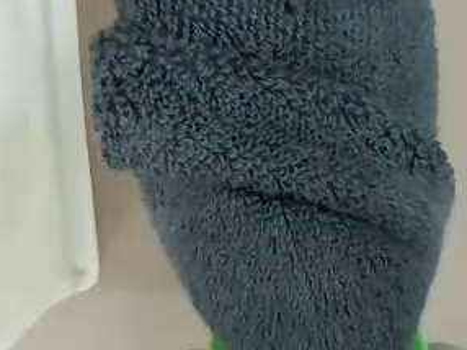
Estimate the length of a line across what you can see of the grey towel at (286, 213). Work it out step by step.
Real size ~ 5.3 cm
Edges: (156, 230), (453, 193)
Apparent size = sqrt((453 - 156)**2 + (230 - 193)**2) = 299 px
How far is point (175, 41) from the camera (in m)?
0.095
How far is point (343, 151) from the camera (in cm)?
9.6
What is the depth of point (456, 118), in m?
0.332
